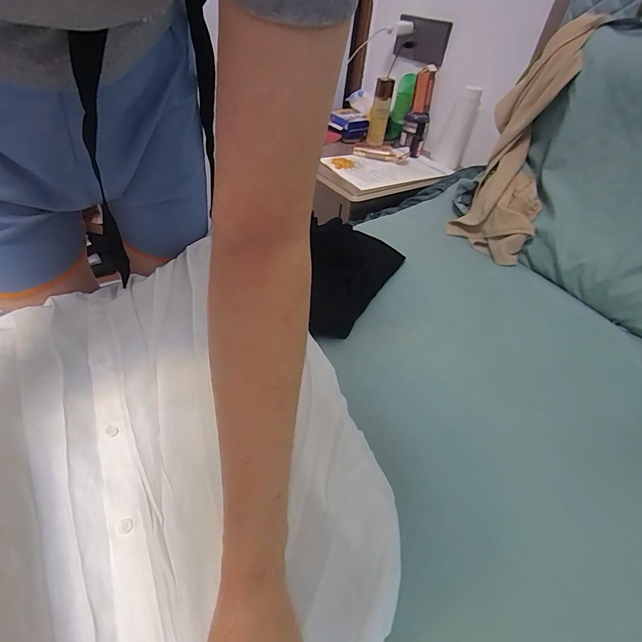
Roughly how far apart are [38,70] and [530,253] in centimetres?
71.0

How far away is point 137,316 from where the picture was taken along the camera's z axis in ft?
1.485

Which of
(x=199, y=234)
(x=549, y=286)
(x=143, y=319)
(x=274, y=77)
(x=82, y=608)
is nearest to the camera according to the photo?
(x=274, y=77)

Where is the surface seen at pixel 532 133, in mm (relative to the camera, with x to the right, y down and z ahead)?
(380, -340, 700)

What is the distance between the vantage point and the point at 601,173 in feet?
2.059

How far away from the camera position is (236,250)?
9.84 inches

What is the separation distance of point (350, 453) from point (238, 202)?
247mm

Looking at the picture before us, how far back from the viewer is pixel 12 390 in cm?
36.1

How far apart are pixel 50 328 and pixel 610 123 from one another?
85.1 cm

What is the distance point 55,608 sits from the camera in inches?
10.13

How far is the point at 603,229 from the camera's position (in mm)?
604

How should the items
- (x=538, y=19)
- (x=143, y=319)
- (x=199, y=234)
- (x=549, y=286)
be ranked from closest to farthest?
(x=143, y=319), (x=199, y=234), (x=549, y=286), (x=538, y=19)

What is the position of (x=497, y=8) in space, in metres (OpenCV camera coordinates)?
(0.395, -0.707, 0.865)

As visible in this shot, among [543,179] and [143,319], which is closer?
[143,319]

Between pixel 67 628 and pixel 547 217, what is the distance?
775mm

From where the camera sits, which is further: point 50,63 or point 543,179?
point 543,179

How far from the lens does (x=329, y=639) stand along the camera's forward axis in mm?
257

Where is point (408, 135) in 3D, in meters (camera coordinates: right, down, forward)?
(0.248, -0.536, 1.094)

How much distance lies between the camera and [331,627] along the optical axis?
262mm

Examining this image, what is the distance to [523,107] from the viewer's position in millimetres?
657

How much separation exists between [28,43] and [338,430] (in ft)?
1.460

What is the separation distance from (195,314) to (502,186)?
1.877 feet

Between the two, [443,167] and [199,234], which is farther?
[443,167]
